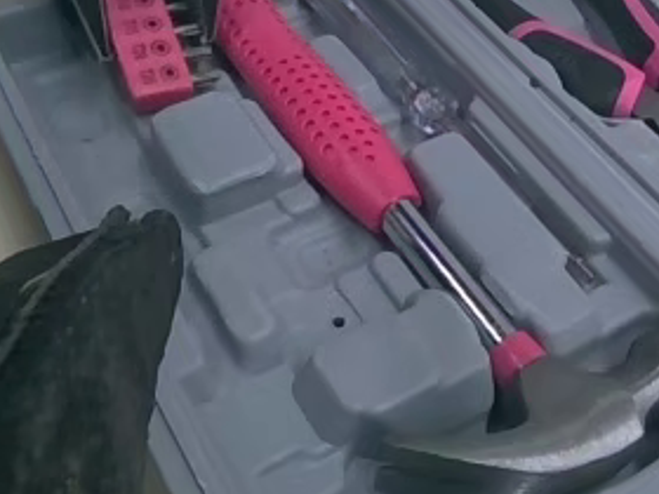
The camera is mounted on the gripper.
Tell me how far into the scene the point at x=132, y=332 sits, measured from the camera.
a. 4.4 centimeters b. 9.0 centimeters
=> b
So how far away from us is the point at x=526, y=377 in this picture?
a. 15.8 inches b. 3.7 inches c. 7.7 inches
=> c
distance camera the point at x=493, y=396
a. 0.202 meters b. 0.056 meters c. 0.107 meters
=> a
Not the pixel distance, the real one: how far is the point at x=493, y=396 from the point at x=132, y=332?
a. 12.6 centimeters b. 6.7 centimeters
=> a
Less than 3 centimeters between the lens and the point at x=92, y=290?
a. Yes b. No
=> b
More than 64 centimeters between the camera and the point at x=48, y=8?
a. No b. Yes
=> a
